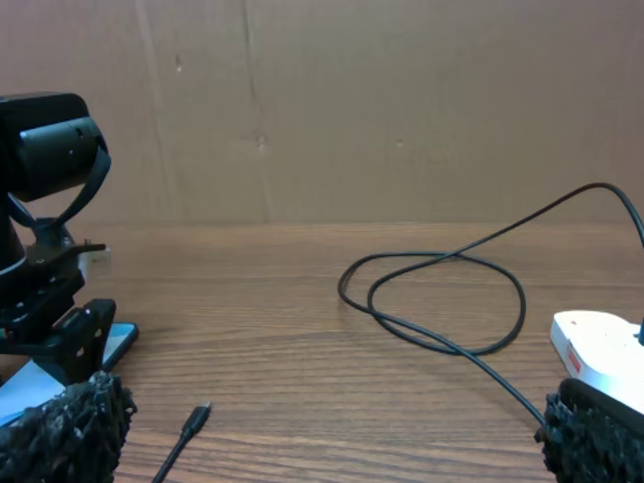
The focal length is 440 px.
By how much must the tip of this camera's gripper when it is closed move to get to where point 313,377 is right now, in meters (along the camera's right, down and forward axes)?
(-0.011, 0.075, 0.258)

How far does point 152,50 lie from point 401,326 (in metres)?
0.470

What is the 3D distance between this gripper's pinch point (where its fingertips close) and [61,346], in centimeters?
26.8

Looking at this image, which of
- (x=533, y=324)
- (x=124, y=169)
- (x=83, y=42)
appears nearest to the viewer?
(x=533, y=324)

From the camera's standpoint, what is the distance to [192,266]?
54.3cm

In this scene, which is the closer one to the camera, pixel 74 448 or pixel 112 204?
pixel 74 448

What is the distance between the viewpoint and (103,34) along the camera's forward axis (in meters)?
0.571

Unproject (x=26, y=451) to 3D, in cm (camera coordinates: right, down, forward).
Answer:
(-4.5, 3.2, 6.8)

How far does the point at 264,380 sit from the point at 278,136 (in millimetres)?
349

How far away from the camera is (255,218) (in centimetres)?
65.2

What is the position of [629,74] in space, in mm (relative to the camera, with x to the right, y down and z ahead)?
(365, -198, 492)

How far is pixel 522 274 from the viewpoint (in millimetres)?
464

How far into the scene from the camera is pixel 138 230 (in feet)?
2.177

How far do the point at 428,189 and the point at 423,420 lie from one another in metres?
0.357

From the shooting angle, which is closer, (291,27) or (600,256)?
(600,256)

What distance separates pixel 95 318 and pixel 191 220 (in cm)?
35.8

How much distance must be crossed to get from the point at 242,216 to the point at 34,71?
339mm

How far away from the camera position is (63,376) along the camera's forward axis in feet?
0.992

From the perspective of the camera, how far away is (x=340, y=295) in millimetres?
448

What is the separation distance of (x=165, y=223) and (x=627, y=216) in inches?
26.03

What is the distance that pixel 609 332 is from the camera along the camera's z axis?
32.2cm

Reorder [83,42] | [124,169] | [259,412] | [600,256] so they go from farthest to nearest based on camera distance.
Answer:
[124,169] > [83,42] > [600,256] > [259,412]

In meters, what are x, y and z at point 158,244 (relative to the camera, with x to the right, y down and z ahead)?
(-0.222, 0.005, 0.608)

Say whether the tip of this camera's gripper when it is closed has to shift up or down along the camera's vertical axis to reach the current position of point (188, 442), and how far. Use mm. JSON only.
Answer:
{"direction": "down", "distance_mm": 105}

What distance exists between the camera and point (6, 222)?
0.297 metres

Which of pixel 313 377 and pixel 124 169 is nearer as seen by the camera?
pixel 313 377

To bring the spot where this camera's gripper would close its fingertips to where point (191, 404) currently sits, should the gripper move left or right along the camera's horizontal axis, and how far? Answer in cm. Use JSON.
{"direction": "left", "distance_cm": 10.4}
